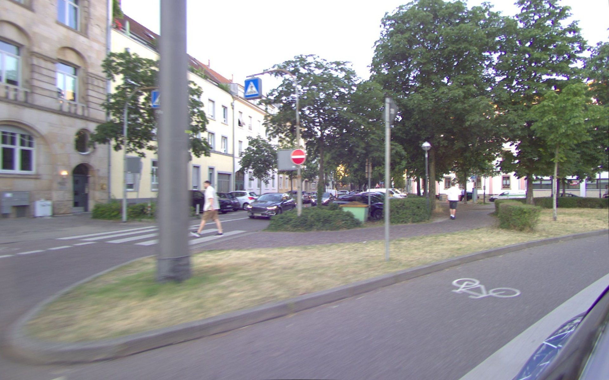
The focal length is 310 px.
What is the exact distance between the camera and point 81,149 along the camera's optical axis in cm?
2076

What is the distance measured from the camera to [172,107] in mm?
4483

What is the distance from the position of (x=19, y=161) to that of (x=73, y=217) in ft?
11.8

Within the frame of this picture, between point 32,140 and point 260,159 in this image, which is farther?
point 260,159

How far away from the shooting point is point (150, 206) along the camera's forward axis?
16110 millimetres

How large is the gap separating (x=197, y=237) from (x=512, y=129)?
58.4ft

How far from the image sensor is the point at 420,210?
13.7 m

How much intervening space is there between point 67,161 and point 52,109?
2.76 m

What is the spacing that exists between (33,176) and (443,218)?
20709mm

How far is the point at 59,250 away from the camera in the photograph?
7.87 m

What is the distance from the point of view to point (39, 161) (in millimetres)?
16599

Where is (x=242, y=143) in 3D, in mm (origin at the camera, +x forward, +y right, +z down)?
(37790, -6986, -4916)

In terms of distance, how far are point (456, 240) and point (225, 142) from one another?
1155 inches

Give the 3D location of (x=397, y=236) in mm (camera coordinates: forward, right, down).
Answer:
(9545, 2952, 1467)

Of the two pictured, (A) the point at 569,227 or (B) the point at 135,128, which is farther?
(B) the point at 135,128

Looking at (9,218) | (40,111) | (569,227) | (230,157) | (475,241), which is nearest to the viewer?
(475,241)

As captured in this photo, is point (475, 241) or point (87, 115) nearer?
point (475, 241)

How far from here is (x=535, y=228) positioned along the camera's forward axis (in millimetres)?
9801

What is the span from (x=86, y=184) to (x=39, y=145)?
336 centimetres

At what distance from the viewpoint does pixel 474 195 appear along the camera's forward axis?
36904 mm

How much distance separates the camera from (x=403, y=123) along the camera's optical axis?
18.9 meters

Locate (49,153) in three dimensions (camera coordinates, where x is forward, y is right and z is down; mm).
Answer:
(16999, -13563, -1734)

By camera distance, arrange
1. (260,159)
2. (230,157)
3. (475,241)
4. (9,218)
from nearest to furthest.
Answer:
1. (475,241)
2. (9,218)
3. (260,159)
4. (230,157)
